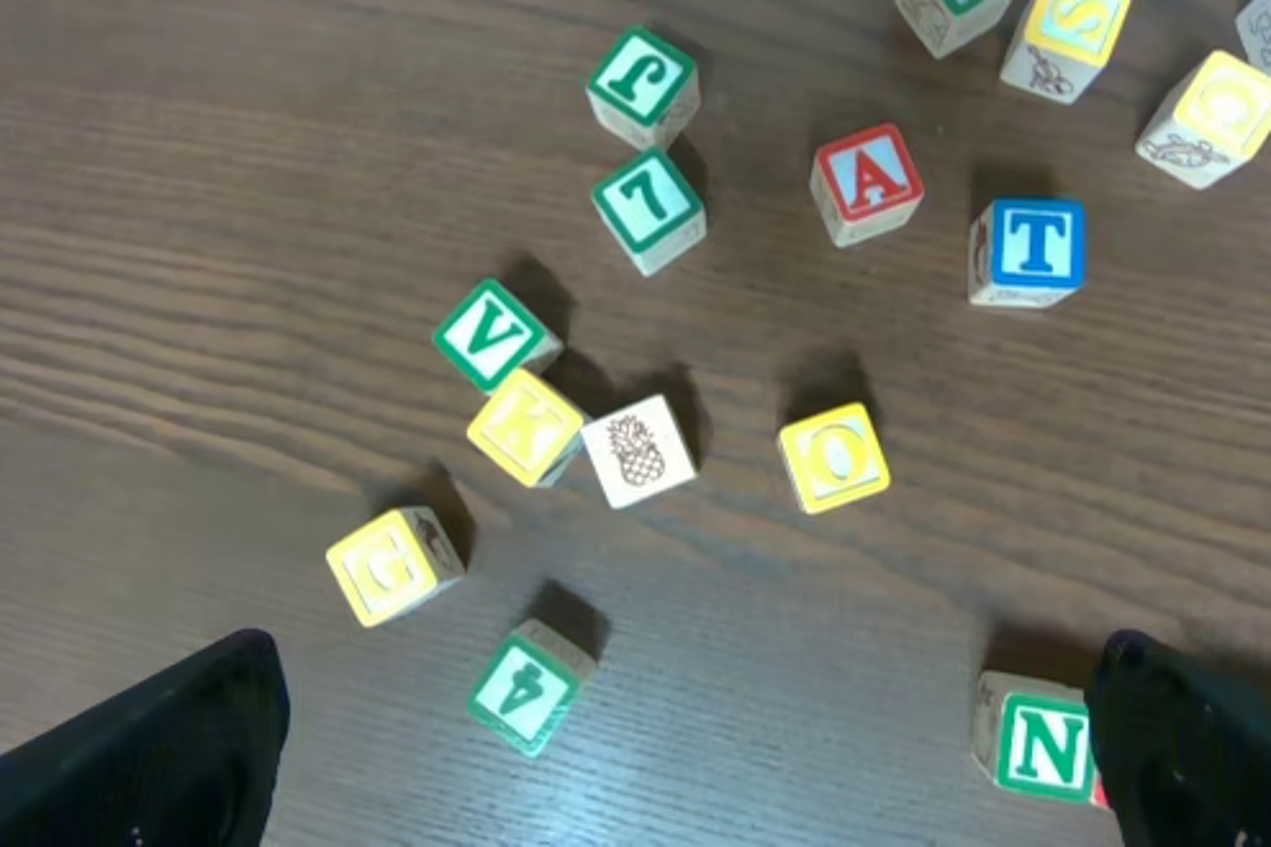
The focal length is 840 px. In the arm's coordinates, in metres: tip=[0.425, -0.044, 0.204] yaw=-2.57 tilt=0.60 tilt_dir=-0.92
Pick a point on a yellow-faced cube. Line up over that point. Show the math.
Yellow-faced cube: at (830, 445)
Going straight down, the gripper lands at: (704, 563)
Error right in the image ≈ 0.042 m
Error up in the image ≈ 0.041 m
Image right, in the arm's axes = (cos(yaw), sin(yaw)) = (cos(-2.57), sin(-2.57)) = (-0.841, -0.541)
Image up, in the arm's axes = (-sin(yaw), cos(yaw)) = (0.541, -0.841)
Move = error right * image right + error up * image up = 0.042 * (-0.841, -0.541) + 0.041 * (0.541, -0.841) = (-0.013, -0.057) m
Target = tip + move = (0.425, -0.044) + (-0.013, -0.057) = (0.412, -0.101) m
Distance to move = sqrt((-0.013)^2 + (-0.057)^2) = 0.058 m
Already lined up (within 0.02 m)? 0.058 >= 0.02, so no
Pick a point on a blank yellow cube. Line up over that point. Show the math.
Blank yellow cube: at (396, 563)
Going straight down, the gripper lands at: (704, 563)
Error right in the image ≈ -0.103 m
Error up in the image ≈ 0.000 m
Image right, in the arm's axes = (cos(yaw), sin(yaw)) = (cos(-2.57), sin(-2.57)) = (-0.841, -0.541)
Image up, in the arm's axes = (-sin(yaw), cos(yaw)) = (0.541, -0.841)
Move = error right * image right + error up * image up = -0.103 * (-0.841, -0.541) + 0.000 * (0.541, -0.841) = (0.087, 0.056) m
Target = tip + move = (0.425, -0.044) + (0.087, 0.056) = (0.512, 0.012) m
Distance to move = sqrt(0.087^2 + 0.056^2) = 0.103 m
Already lined up (within 0.02 m)? 0.103 >= 0.02, so no
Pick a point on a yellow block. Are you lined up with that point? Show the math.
Yellow block: at (1079, 3)
Going straight down, the gripper lands at: (704, 563)
Error right in the image ≈ 0.130 m
Error up in the image ≈ 0.195 m
Image right, in the arm's axes = (cos(yaw), sin(yaw)) = (cos(-2.57), sin(-2.57)) = (-0.841, -0.541)
Image up, in the arm's axes = (-sin(yaw), cos(yaw)) = (0.541, -0.841)
Move = error right * image right + error up * image up = 0.130 * (-0.841, -0.541) + 0.195 * (0.541, -0.841) = (-0.004, -0.234) m
Target = tip + move = (0.425, -0.044) + (-0.004, -0.234) = (0.421, -0.278) m
Distance to move = sqrt((-0.004)^2 + (-0.234)^2) = 0.234 m
Lined up (within 0.02 m)? 0.234 >= 0.02, so no
